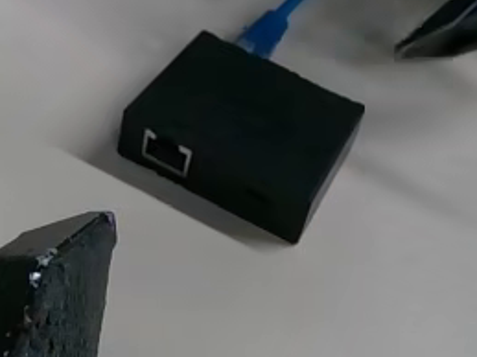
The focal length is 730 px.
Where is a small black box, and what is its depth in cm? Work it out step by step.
Pixel: (229, 122)
Edges: (150, 86), (333, 177)
Apparent size = √((333 − 150)² + (177 − 86)²) = 204 px
Physical size ≈ 5.5 cm
Depth = focal length × physical size / apparent size = 730 × 5.5 / 204 = 19.7 cm
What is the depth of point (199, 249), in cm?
18.6
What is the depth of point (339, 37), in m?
0.25
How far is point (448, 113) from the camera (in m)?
0.24
